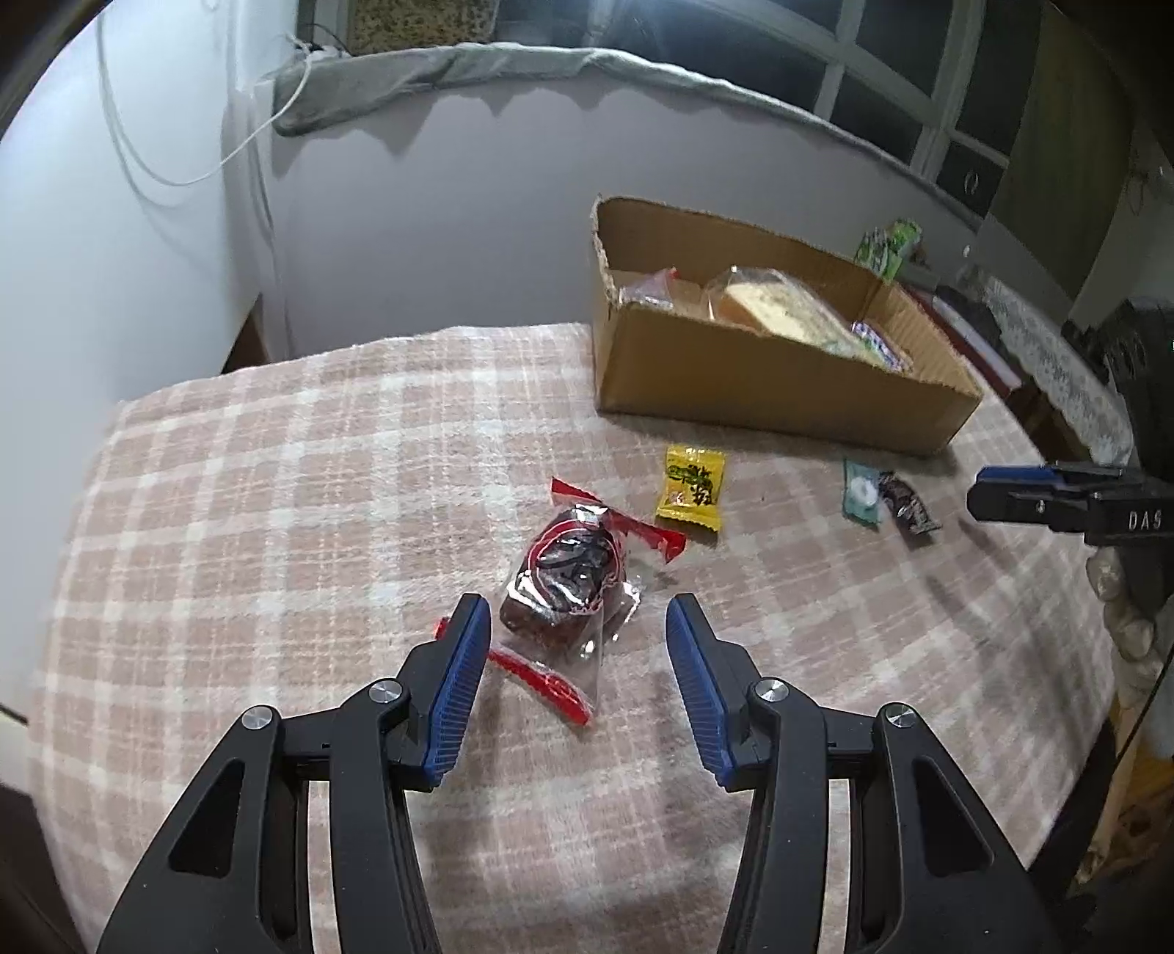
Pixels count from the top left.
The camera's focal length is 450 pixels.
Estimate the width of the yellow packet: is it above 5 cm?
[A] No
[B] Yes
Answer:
[A] No
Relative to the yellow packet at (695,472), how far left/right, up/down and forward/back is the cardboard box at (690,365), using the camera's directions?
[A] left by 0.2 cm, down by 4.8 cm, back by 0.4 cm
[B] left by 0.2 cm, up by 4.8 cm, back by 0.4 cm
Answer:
[B] left by 0.2 cm, up by 4.8 cm, back by 0.4 cm
